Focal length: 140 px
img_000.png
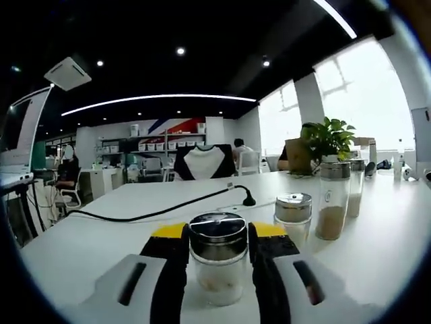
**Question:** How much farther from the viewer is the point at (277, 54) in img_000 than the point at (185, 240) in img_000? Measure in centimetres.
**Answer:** 201.2 cm

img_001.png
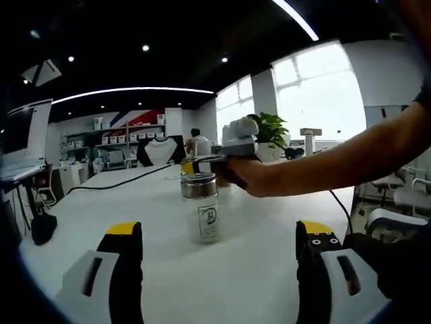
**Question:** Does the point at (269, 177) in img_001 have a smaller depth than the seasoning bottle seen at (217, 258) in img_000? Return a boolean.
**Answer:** false

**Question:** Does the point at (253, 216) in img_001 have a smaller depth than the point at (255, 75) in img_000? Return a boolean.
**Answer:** true

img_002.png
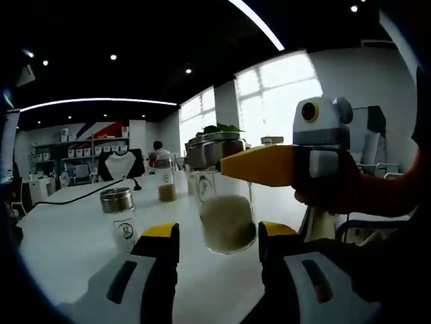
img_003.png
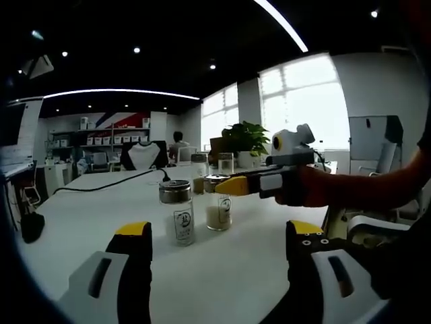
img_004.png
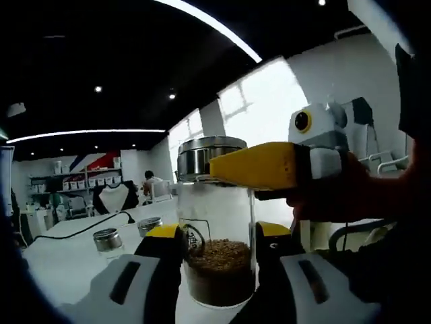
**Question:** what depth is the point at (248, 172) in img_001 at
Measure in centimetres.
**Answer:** 25.7 cm

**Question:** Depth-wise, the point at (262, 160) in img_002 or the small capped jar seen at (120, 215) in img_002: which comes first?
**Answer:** the point at (262, 160) in img_002

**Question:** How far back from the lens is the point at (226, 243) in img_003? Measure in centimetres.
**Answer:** 17.8 cm

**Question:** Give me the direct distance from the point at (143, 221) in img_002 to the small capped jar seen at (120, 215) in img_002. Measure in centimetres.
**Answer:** 14.3 cm

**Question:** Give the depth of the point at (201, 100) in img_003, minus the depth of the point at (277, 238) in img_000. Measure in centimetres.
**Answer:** 438.9 cm

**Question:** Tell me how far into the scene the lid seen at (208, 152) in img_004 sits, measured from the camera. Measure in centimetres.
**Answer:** 8.3 cm

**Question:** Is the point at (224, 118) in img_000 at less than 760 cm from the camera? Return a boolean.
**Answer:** true

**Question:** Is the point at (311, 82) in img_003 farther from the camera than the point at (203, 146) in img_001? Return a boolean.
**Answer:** false

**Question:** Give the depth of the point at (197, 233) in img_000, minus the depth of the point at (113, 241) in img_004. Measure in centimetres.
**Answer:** -3.8 cm

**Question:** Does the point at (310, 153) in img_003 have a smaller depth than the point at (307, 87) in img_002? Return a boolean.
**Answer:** true

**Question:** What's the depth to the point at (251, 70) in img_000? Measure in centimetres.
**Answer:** 277.6 cm

